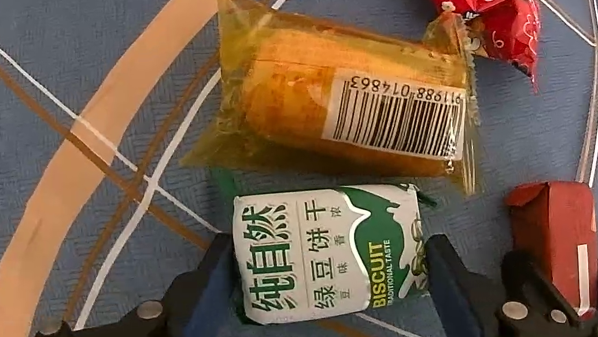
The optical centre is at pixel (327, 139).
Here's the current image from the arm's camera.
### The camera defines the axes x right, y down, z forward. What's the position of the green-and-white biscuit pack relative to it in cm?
[-0.7, 3.0, 10.3]

